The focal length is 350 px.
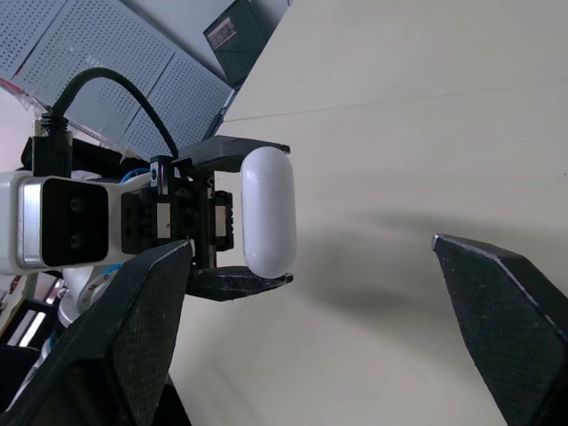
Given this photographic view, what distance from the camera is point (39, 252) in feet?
0.491

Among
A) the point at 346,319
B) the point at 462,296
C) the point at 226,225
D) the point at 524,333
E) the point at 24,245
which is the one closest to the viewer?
the point at 524,333

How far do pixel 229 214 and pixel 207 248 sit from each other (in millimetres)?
30

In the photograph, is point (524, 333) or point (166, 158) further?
point (166, 158)

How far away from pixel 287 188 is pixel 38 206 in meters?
0.112

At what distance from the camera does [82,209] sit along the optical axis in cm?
17.6

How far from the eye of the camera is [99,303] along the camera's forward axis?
66 millimetres

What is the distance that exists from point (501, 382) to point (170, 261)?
0.256 feet

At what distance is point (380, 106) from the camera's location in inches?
15.08

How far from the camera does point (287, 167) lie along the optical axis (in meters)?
0.137

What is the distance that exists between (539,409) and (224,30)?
1317mm

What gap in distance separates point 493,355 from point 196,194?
0.538ft

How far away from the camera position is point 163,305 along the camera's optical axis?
0.257ft

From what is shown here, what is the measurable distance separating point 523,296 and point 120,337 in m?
0.075

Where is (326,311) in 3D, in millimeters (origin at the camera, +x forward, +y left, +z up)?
(303, -35, -84)

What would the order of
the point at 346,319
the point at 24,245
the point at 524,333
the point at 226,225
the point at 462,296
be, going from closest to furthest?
the point at 524,333
the point at 462,296
the point at 24,245
the point at 226,225
the point at 346,319

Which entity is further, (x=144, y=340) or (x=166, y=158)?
(x=166, y=158)

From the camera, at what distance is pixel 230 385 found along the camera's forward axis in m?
0.358

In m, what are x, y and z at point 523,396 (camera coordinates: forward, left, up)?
(0.066, -0.046, -0.035)

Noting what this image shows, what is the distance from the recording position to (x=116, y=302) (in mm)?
66

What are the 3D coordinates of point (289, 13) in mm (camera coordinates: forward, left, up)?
(775, -9, 452)

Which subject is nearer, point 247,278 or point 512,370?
point 512,370

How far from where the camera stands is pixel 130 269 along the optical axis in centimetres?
7.6
